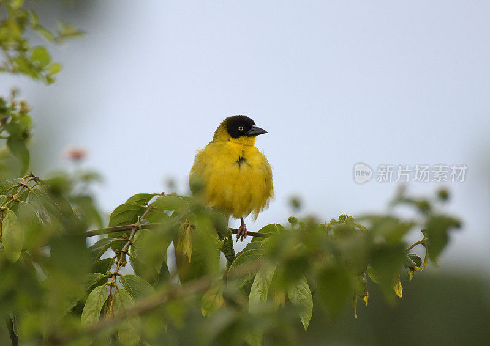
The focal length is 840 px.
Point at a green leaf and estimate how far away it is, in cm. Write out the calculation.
Location: (302, 300)
Endpoints: (297, 280), (307, 328)
Size in the image = sqrt((307 - 297)^2 + (328 - 280)^2) = 49 px
True size ≈ 3.9 cm
Distance = focal length * true size / size in the image = 840 * 3.9 / 49 = 66.9 cm
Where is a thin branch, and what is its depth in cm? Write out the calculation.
Location: (155, 224)
Endpoints: (87, 231), (267, 233)
Size in the image = sqrt((267 - 87)^2 + (233 - 231)^2) = 180 px
True size ≈ 14.5 cm
Distance = focal length * true size / size in the image = 840 * 14.5 / 180 = 67.7 cm
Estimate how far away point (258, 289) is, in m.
0.636
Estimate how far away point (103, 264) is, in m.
0.719
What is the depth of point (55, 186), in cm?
50.7
